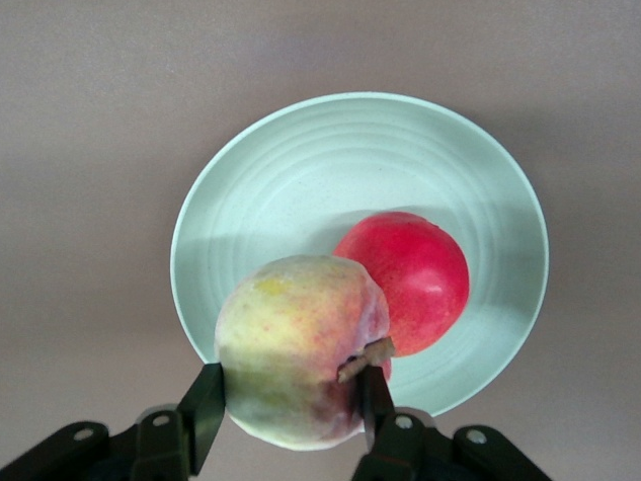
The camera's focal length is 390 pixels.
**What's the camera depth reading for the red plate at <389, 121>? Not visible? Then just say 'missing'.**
missing

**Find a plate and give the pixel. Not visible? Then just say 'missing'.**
<329, 164>

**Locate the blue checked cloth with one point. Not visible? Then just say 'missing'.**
missing

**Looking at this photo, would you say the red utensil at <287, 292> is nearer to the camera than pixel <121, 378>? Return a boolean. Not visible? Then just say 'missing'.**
missing

